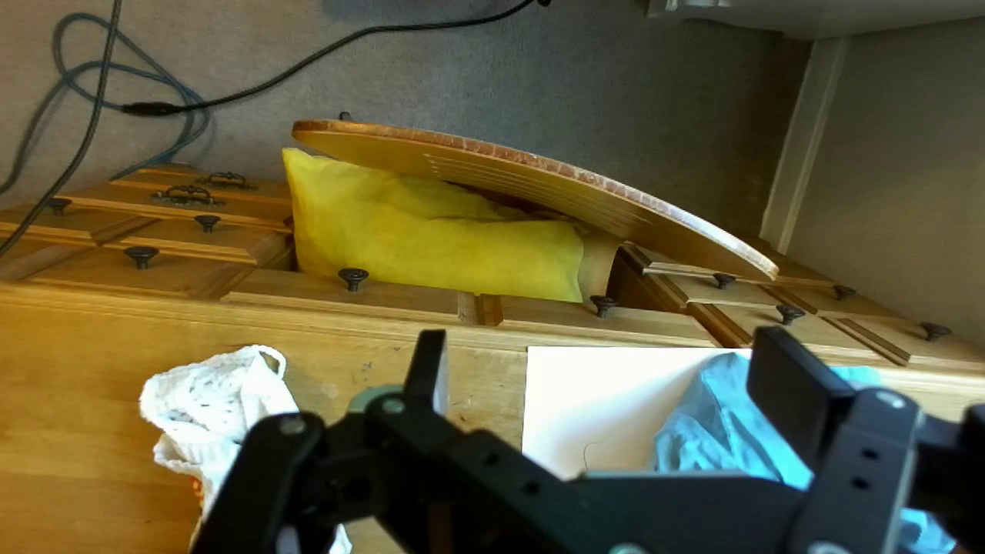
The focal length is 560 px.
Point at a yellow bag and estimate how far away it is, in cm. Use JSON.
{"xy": [402, 225], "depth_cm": 72.3}
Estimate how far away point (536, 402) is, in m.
0.534
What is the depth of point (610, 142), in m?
1.192
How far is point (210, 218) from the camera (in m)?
0.755
